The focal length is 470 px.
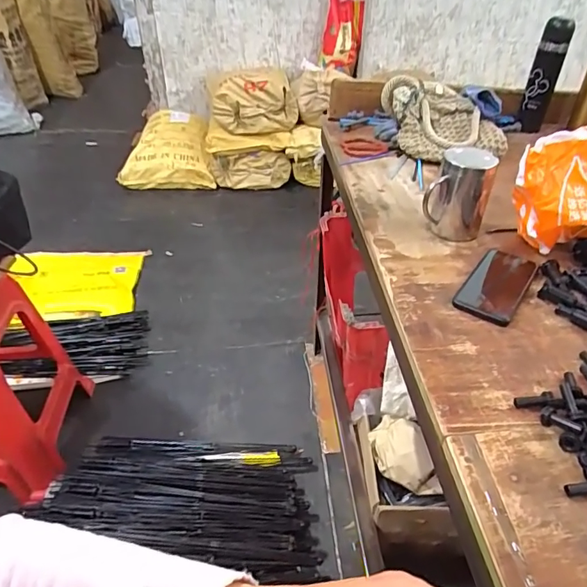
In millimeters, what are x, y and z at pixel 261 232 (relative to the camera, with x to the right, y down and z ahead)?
(-137, -272, 2144)

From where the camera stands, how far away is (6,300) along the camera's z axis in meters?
1.090

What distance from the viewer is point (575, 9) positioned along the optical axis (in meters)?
2.186

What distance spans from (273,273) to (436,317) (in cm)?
132.9

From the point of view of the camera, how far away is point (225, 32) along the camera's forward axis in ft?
7.783

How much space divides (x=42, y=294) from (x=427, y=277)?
59.19 inches

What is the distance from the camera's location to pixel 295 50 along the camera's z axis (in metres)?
2.470

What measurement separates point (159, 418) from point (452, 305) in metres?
0.989

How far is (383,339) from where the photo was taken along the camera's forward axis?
3.108 ft

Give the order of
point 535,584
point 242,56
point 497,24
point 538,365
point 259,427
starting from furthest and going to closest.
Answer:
point 242,56 → point 497,24 → point 259,427 → point 538,365 → point 535,584

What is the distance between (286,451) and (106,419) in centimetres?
48.8

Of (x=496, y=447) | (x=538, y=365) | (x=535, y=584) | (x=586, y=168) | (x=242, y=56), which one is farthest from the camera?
(x=242, y=56)

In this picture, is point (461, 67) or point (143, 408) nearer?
point (143, 408)

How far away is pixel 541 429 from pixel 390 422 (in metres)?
0.570

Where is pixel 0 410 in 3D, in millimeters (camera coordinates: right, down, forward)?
(-613, 249, 1032)

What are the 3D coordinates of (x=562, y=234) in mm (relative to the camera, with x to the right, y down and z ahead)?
(403, -88, 665)

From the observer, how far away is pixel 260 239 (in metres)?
2.115

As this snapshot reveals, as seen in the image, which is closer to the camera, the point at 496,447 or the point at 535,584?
the point at 535,584

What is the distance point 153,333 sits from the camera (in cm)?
156.9

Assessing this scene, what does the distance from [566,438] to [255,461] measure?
91.5 cm

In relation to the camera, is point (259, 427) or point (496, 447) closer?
point (496, 447)

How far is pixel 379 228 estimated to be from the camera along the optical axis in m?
0.720

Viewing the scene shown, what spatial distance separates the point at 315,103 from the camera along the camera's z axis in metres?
2.161
